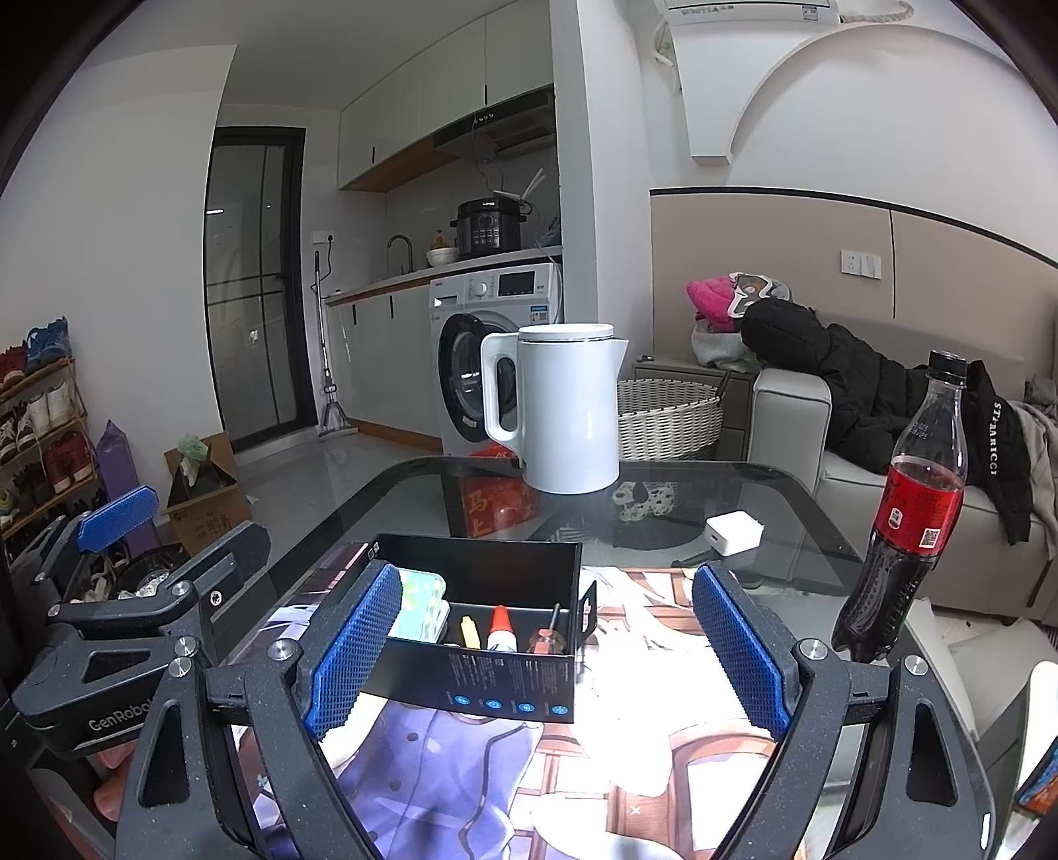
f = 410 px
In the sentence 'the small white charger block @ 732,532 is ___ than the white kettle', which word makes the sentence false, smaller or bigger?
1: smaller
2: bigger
2: bigger
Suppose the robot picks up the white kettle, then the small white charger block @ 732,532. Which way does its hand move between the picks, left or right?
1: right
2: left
1: right
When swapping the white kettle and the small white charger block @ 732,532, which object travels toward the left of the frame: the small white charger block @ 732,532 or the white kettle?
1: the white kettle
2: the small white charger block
2: the small white charger block
